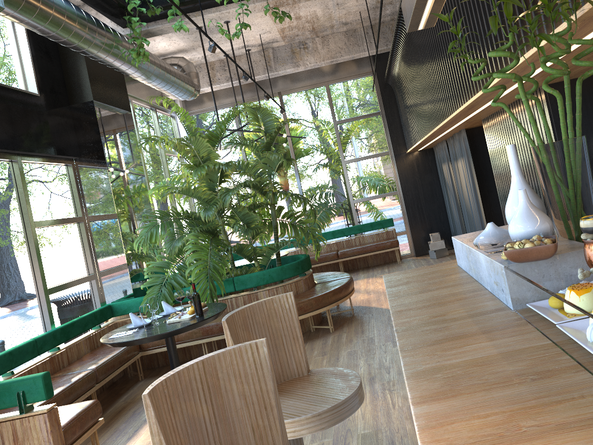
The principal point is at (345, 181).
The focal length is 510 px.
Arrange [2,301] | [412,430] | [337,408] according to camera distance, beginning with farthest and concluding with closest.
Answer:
[2,301]
[412,430]
[337,408]

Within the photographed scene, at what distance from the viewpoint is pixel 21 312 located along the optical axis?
4.86m

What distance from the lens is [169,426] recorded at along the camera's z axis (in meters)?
1.51

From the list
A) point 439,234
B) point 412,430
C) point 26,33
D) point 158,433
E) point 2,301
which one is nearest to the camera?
point 158,433

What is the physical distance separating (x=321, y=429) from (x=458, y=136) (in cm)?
568

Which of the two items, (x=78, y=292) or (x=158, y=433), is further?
(x=78, y=292)

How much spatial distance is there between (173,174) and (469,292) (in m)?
8.37

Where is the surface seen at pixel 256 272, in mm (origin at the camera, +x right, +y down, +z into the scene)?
(-1039, 1070, 6033)

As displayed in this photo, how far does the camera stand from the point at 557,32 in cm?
206

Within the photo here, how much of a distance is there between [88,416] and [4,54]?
3846 millimetres

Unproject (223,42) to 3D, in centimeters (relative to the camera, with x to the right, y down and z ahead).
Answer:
(-206, -234, 866)

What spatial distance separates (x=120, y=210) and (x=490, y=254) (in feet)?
17.9

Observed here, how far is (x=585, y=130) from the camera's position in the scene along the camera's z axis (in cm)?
393

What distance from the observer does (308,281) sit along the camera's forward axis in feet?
21.0

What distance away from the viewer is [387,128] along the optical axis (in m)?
10.2

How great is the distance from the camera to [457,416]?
3.50 ft

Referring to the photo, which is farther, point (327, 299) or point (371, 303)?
point (371, 303)

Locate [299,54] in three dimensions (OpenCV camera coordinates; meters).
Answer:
(-0.86, -2.34, 9.52)

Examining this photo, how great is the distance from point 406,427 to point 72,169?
4.95 metres

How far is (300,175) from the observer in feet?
34.1

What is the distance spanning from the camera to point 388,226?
10121 mm

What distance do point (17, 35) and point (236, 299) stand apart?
3.78 m

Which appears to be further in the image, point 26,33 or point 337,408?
point 26,33
